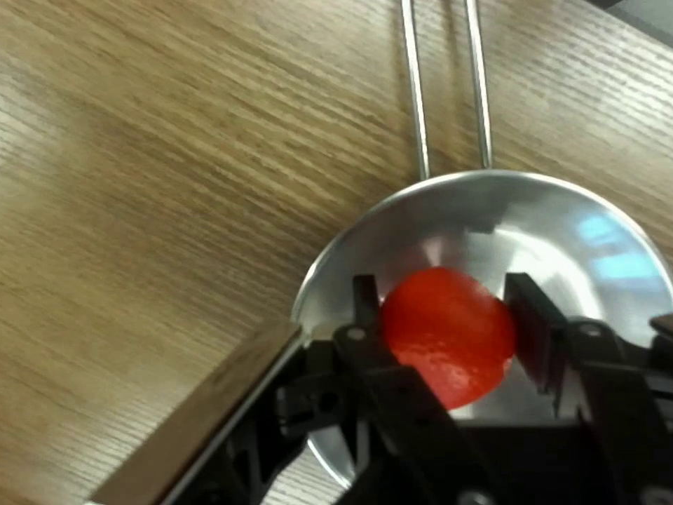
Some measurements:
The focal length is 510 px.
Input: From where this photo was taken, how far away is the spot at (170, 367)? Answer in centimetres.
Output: approximately 20.8 cm
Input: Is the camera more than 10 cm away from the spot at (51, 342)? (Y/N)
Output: Y
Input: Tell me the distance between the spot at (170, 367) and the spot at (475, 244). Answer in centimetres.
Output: approximately 12.9 cm
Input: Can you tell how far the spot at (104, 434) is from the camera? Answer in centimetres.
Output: approximately 21.7 cm
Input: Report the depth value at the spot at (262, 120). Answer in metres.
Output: approximately 0.186 m
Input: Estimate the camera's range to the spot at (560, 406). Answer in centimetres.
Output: approximately 12.4 cm
